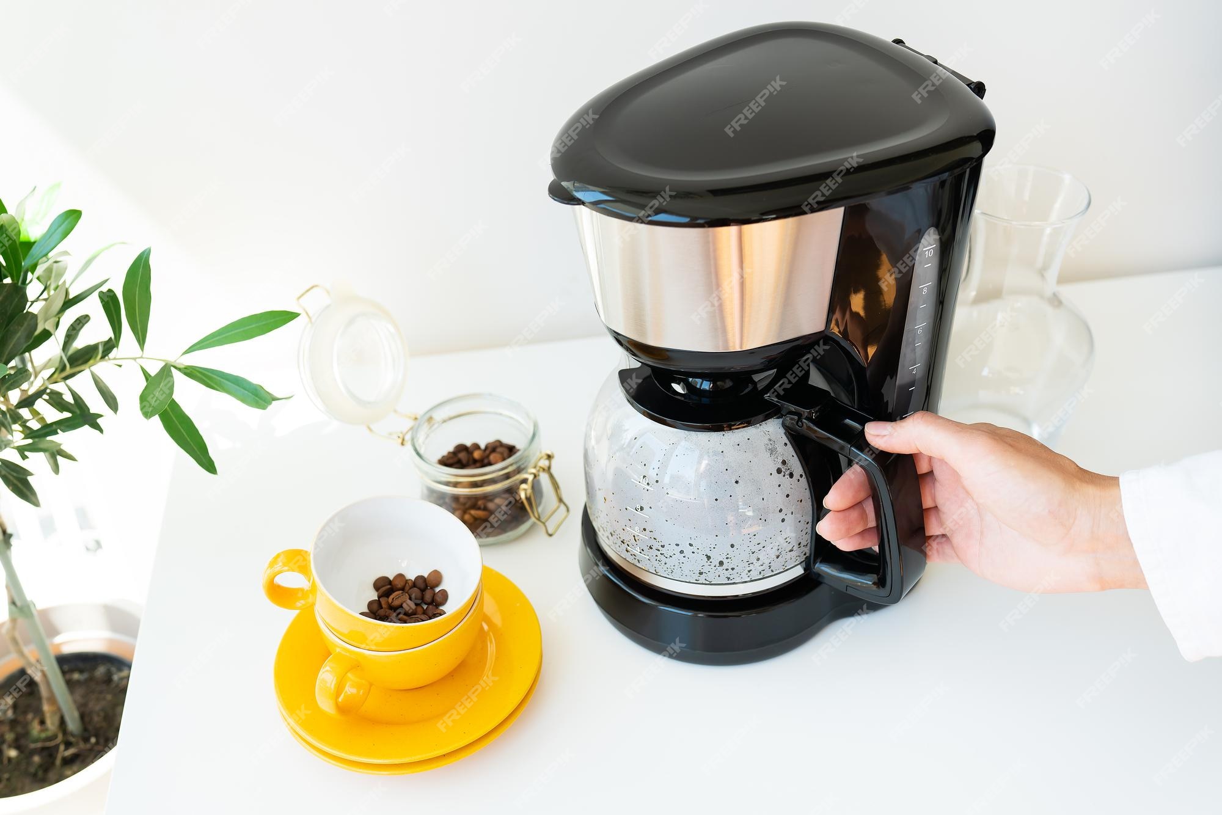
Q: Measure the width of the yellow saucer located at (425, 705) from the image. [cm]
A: Approx. 14.1 centimeters.
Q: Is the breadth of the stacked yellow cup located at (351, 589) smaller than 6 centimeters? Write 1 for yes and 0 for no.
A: 0
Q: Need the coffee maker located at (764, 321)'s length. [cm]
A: Approx. 31.2 centimeters.
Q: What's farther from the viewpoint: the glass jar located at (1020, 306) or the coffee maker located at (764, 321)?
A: The glass jar.
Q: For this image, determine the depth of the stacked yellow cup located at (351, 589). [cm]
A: Approx. 73.1 centimeters.
